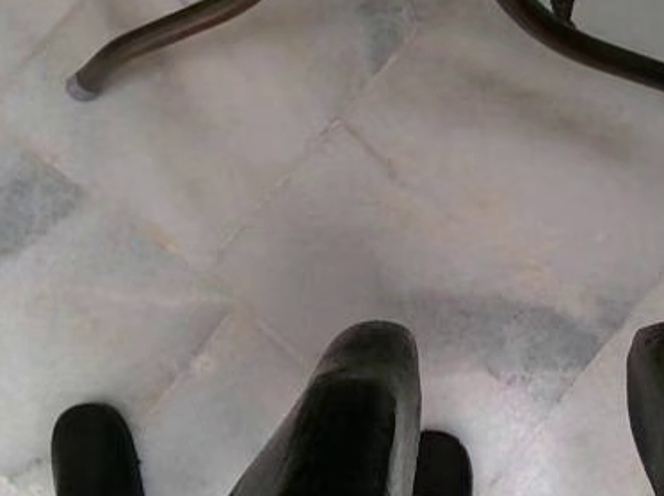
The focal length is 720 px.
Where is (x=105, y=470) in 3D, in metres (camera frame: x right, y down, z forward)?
(-0.187, 0.186, 0.610)

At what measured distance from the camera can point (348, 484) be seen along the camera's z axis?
0.198ft

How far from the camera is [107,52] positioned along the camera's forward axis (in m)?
0.645

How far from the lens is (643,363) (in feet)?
0.295

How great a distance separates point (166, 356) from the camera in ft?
2.151

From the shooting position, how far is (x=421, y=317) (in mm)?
631

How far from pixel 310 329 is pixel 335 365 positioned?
566mm

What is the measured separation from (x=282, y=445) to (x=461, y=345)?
57.1 cm

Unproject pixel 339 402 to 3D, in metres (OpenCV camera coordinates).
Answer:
(0.001, 0.015, 0.070)

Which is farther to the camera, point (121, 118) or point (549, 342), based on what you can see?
point (121, 118)

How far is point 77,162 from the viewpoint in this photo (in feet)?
2.310

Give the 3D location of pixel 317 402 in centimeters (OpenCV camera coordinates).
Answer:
(-0.1, 1.6, 7.2)

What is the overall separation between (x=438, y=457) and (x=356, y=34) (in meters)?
0.397

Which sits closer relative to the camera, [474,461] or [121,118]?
[474,461]

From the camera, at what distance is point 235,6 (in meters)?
0.543

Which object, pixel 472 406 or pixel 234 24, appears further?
pixel 234 24

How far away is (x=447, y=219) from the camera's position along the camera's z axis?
25.39 inches

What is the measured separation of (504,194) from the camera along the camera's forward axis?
642 mm

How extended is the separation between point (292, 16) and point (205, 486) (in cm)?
44.0

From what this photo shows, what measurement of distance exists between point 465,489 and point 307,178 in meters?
0.311

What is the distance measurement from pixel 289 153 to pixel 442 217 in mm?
154
